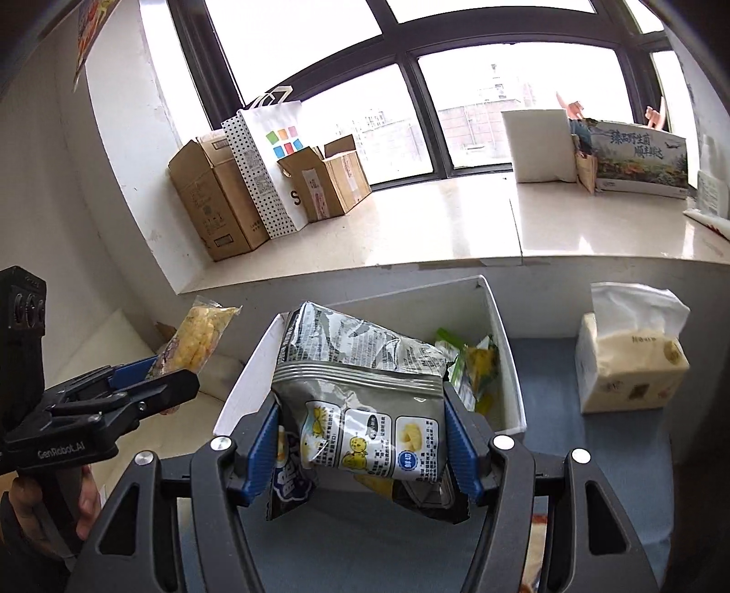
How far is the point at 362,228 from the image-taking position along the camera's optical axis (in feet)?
1.86

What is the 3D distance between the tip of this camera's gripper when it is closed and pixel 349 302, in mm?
240

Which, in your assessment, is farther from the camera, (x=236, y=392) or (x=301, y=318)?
(x=236, y=392)

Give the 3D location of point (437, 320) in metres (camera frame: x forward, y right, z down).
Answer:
(0.351, 0.100, 0.006)

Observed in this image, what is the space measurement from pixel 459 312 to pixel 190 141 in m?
0.80

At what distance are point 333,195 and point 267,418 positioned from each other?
70.5cm

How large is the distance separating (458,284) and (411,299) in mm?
61

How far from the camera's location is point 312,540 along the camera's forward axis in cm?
22.9

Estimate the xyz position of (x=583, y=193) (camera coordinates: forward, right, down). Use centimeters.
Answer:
(39.6, 45.7, -25.2)

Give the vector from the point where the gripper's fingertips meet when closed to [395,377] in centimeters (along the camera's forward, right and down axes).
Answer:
(-2.4, 1.3, -1.3)

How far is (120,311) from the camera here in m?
0.90

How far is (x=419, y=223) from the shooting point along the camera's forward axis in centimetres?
48.8

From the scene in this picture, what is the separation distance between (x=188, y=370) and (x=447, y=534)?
0.26 metres

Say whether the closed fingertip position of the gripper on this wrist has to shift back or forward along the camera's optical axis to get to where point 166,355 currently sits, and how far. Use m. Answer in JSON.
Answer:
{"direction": "forward", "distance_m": 0.025}

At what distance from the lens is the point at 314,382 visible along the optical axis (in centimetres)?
9.9

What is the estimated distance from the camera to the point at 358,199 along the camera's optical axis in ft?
2.58

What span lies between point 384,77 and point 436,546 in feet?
3.43

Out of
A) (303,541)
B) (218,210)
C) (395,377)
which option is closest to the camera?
(395,377)

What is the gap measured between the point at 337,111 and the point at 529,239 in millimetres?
791

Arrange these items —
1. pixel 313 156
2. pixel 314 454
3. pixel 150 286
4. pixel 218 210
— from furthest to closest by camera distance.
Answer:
pixel 150 286
pixel 218 210
pixel 313 156
pixel 314 454

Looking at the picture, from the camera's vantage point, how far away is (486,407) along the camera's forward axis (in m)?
0.26

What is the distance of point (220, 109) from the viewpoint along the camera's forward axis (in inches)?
31.57

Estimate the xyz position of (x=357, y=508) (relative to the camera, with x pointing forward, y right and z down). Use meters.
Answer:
(0.251, -0.002, 0.207)

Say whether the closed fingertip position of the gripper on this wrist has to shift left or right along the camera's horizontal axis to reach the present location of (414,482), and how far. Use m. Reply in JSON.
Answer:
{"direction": "right", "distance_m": 0.019}

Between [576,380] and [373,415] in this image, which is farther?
[576,380]

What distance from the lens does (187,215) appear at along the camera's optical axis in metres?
0.77
